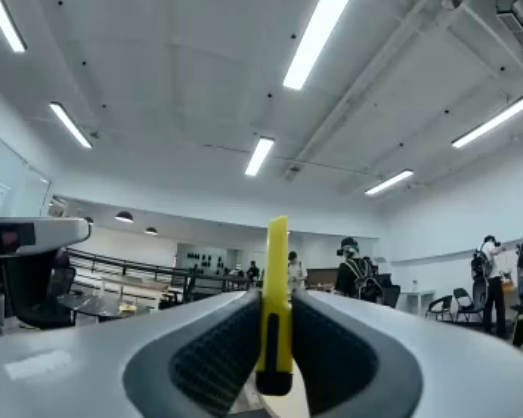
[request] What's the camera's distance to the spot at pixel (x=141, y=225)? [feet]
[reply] 23.1 feet.
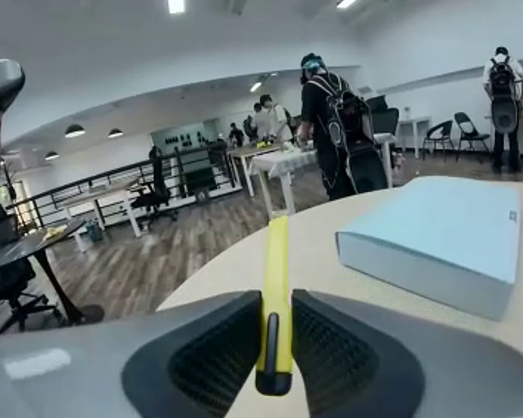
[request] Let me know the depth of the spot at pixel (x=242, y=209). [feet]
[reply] 11.2 feet.
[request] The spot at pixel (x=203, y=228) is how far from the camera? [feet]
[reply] 9.8 feet.
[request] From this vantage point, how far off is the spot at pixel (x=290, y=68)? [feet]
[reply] 13.5 feet.
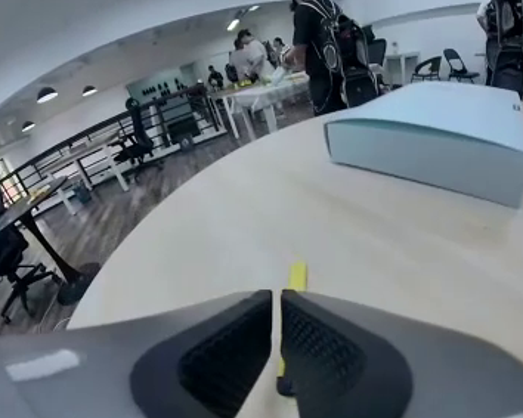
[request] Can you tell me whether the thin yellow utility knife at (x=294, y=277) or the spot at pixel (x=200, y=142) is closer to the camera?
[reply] The thin yellow utility knife at (x=294, y=277).
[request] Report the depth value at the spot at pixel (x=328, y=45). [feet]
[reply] 3.8 feet.
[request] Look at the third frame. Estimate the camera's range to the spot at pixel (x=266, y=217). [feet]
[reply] 0.9 feet.
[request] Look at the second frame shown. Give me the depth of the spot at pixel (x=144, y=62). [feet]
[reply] 10.6 feet.
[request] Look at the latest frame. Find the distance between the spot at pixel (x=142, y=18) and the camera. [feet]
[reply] 8.7 feet.
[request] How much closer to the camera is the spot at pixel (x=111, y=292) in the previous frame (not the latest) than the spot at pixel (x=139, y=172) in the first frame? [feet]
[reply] 9.6 feet.
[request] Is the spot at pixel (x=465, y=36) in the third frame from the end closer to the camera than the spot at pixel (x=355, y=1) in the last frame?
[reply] Yes.
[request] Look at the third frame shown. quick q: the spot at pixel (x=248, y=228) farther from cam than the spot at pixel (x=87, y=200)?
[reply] No.
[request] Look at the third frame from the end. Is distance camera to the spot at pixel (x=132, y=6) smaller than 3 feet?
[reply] No.
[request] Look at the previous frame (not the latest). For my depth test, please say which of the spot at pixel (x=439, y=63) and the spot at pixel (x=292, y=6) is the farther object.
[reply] The spot at pixel (x=292, y=6).
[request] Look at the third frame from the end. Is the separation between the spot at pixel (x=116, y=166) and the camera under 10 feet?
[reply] No.
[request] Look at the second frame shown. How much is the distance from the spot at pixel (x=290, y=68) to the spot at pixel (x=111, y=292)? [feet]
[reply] 15.8 feet.
